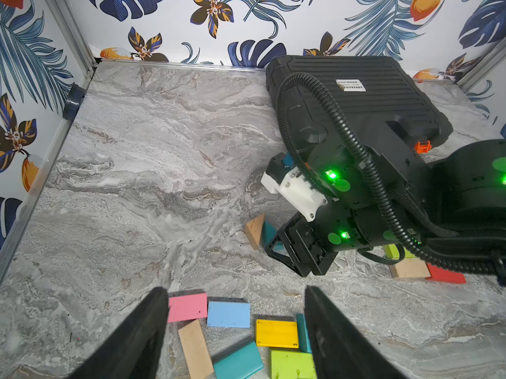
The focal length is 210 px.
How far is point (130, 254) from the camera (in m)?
0.341
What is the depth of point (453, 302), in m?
0.351
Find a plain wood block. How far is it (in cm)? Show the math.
Location: (198, 358)
Endpoints: (184, 354), (207, 347)
Size in the image = √((207 - 184)² + (354 - 347)²) = 24 px
Physical size ≈ 3.1 cm
Distance from the camera = focal length · physical size / size in the image = 210 · 3.1 / 24 = 27.1 cm
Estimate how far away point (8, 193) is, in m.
0.373
